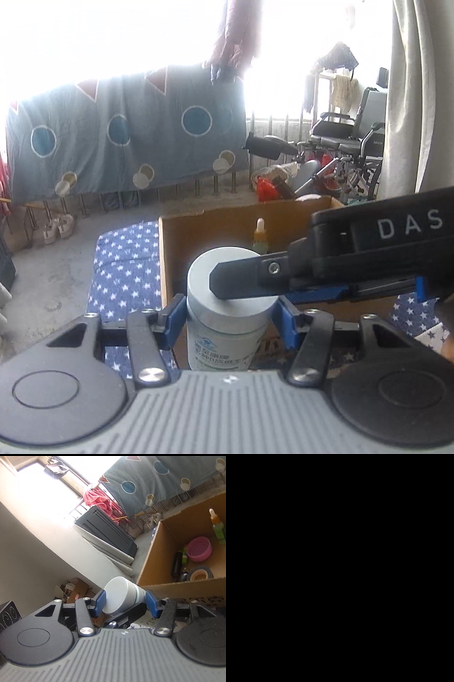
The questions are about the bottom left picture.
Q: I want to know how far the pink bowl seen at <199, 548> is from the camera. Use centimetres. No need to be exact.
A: 32
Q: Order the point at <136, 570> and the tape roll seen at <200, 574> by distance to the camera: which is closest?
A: tape roll seen at <200, 574>
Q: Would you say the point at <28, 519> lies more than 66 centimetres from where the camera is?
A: Yes.
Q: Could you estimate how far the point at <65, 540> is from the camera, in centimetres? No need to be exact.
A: 111
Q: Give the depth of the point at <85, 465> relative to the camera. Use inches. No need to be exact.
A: 74
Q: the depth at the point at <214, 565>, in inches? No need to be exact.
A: 10
